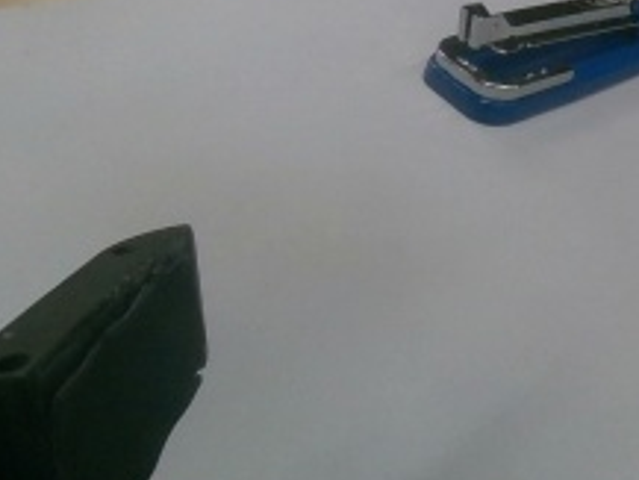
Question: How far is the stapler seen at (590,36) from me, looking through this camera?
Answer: 0.283 meters.

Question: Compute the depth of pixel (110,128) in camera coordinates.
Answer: 0.276 meters.

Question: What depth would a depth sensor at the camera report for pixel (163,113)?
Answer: 0.284 meters.

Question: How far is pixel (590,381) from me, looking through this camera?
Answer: 0.175 meters.

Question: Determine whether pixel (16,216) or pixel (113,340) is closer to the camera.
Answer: Pixel (113,340).

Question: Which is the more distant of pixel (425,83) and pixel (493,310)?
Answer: Pixel (425,83).

